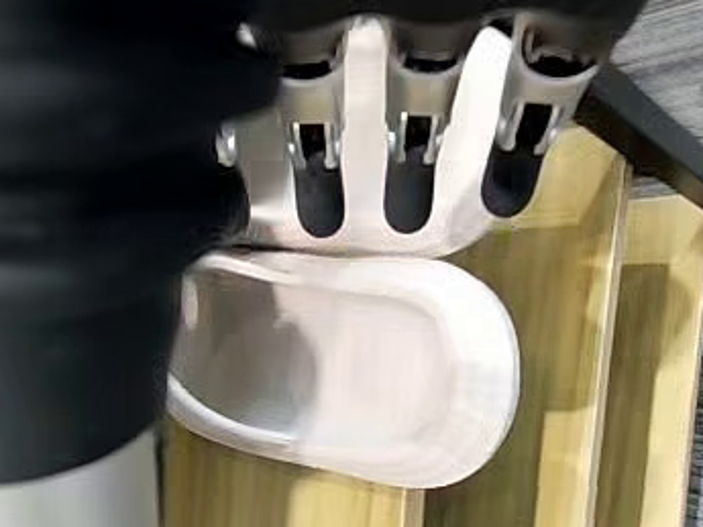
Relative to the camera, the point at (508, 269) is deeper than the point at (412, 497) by 0.150 m.
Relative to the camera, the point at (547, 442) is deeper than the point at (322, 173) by 0.243 m.
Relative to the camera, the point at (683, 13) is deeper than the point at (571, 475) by 0.308 m.
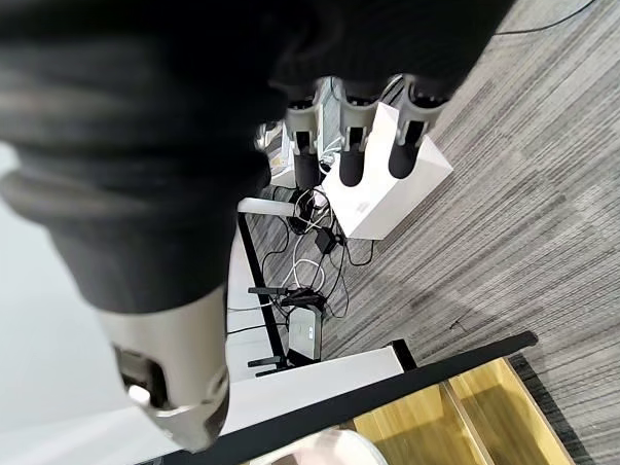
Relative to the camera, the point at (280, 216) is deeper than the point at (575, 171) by 0.756 m.
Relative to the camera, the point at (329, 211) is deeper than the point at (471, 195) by 0.342 m.
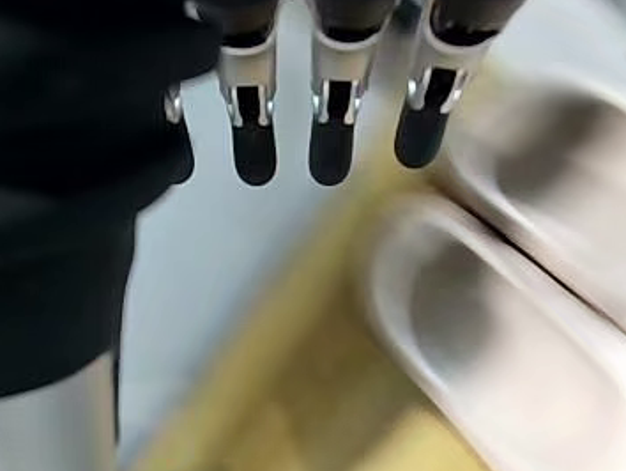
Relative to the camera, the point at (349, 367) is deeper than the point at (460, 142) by 0.085 m.
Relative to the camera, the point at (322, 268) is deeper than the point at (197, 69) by 0.413 m.
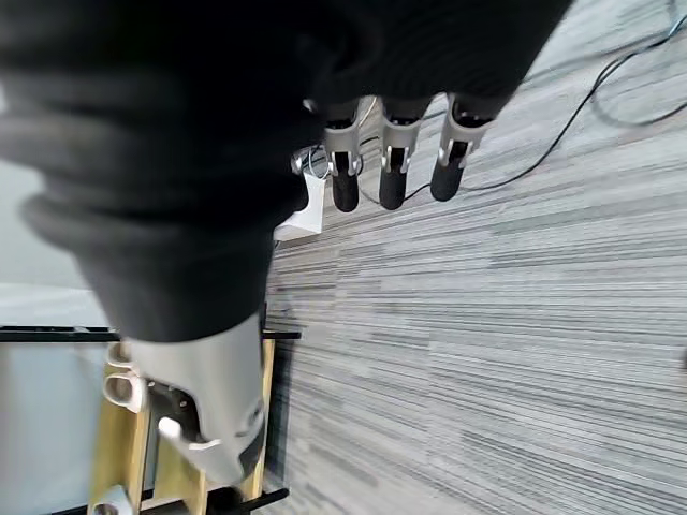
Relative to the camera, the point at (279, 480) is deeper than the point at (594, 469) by 0.663 m.
